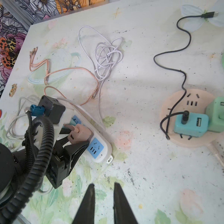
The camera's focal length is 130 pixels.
The blue charger at x=191, y=123: still ahead of the fingertips after they advance 50 millimetres in the direction they face? Yes or no?
Answer:
Yes
If the hand keeps moving straight where it points, how far until the fingertips are level with the strip at x=102, y=152? [mm]
Answer:
158
Please state the horizontal and vertical adjustment that aligns the gripper's axis with the round pink socket hub at x=178, y=104. [mm]
Answer:
right 145 and up 2
